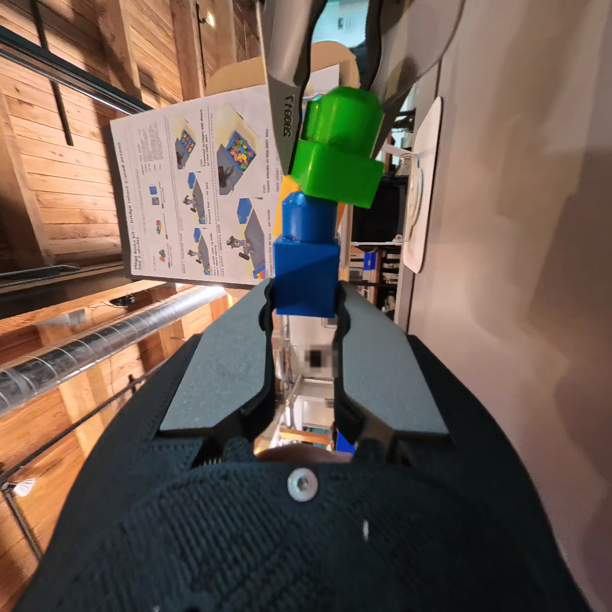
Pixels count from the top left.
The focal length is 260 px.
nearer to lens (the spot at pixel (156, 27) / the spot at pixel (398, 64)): the spot at pixel (398, 64)
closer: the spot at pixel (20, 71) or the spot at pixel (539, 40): the spot at pixel (539, 40)
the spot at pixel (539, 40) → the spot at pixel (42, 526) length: 3.825 m
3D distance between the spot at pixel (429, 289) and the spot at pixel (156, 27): 4.916 m
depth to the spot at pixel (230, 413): 0.066 m
